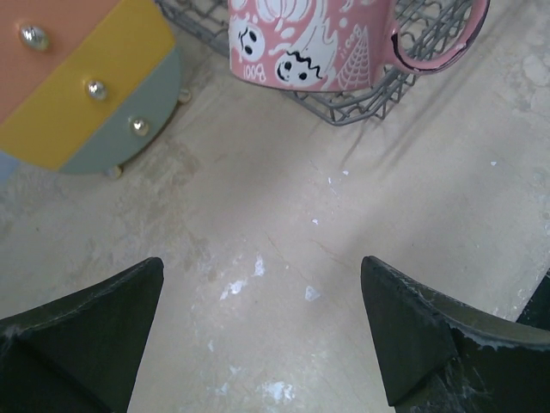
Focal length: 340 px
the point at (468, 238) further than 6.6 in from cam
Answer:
Yes.
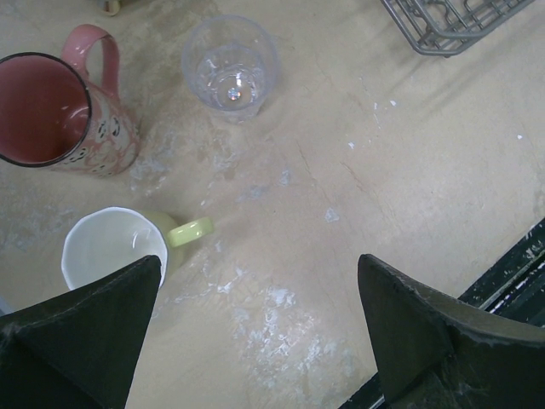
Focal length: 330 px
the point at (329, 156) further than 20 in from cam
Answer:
No.
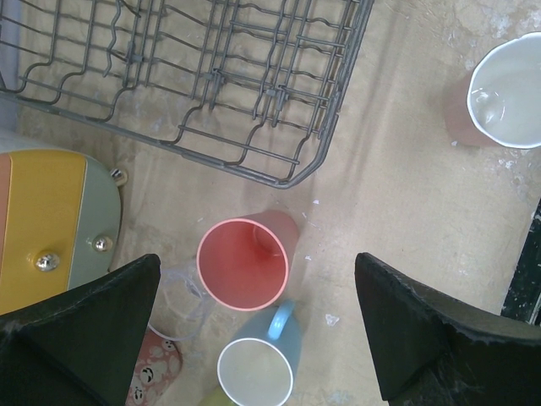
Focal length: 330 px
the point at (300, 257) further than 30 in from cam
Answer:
No.
